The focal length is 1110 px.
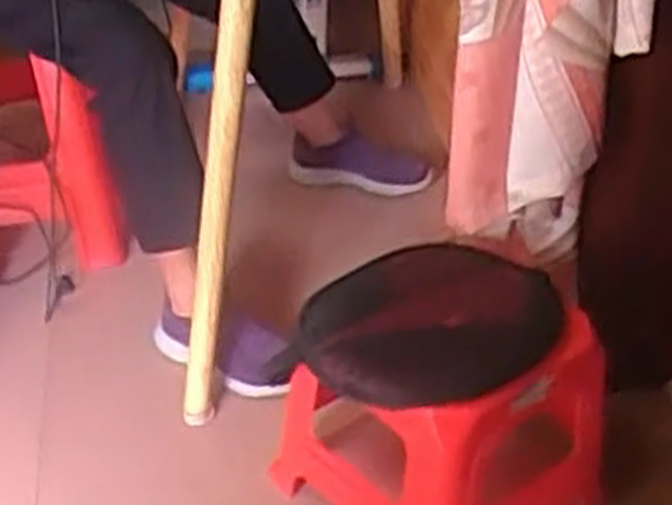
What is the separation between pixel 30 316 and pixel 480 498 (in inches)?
32.77

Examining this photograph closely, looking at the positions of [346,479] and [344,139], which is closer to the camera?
[346,479]

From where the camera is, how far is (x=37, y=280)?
6.170 ft

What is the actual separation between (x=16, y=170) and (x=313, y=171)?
0.56 m

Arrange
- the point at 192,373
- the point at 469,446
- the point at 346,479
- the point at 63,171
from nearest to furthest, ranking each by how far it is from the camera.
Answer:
1. the point at 469,446
2. the point at 346,479
3. the point at 192,373
4. the point at 63,171

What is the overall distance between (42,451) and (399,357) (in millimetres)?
734

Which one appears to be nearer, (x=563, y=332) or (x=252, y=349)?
(x=563, y=332)

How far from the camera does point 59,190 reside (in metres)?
1.91

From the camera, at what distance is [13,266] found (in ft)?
6.19

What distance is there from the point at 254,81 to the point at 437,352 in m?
1.04

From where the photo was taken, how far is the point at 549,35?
1.19 meters

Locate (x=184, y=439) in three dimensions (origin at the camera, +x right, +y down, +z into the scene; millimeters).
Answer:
(-225, 278, 1622)

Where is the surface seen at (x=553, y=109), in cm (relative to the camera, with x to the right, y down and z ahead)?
(23.0, -15.1, 124.9)

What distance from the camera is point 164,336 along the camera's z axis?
160.9 cm

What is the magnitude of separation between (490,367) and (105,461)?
73.0cm

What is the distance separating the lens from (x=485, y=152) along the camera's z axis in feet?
4.42

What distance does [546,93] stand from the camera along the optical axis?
4.071ft

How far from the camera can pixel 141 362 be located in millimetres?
1657

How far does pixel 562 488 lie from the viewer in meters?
1.34

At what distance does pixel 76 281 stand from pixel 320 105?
1.820ft

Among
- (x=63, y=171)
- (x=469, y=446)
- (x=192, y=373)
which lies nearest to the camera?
(x=469, y=446)

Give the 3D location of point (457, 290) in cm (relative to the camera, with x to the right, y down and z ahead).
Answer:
(13.7, 4.5, 130.6)

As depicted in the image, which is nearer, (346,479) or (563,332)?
(563,332)
